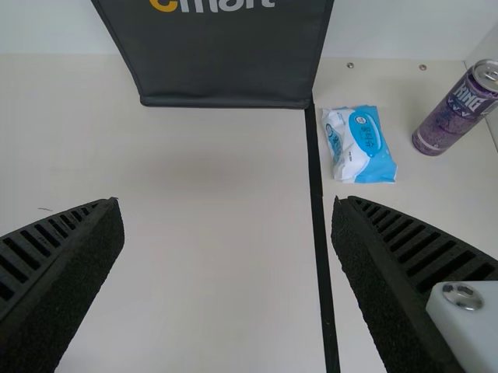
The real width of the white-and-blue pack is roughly 8.1 cm.
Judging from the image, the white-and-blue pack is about 12.0 cm long.
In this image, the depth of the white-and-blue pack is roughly 44.2 cm.
